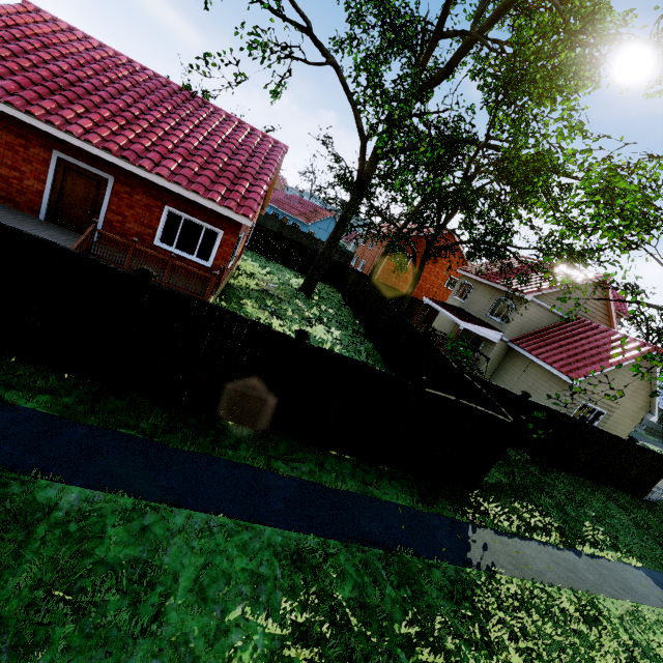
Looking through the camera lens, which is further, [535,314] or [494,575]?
[535,314]

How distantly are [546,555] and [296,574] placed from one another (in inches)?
277

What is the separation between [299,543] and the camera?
5535mm

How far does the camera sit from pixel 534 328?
2184cm

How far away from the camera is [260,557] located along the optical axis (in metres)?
5.03

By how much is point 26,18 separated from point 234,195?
981 cm

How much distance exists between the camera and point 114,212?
11.1 meters

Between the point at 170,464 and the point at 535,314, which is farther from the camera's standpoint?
the point at 535,314

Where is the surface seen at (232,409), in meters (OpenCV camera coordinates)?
(-2.16, 1.71, 7.23)

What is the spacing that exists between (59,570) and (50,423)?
2490mm

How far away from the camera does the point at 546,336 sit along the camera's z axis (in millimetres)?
20859

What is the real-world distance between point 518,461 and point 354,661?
35.7ft

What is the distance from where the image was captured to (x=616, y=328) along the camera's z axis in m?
22.5

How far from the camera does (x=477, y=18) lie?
17375 mm

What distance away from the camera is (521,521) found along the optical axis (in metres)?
9.04

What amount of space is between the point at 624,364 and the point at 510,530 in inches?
554

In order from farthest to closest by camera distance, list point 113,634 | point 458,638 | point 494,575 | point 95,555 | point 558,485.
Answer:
point 558,485
point 494,575
point 458,638
point 95,555
point 113,634

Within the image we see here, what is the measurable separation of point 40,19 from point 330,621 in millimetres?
20297

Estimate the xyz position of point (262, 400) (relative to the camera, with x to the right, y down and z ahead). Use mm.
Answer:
(-1507, 1507, 7254)

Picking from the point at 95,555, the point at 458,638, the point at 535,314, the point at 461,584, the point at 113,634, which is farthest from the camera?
the point at 535,314

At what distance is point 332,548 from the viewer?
5699 mm

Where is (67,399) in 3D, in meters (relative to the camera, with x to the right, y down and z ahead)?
(-4.77, 1.23, 6.00)

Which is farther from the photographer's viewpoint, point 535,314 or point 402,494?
point 535,314
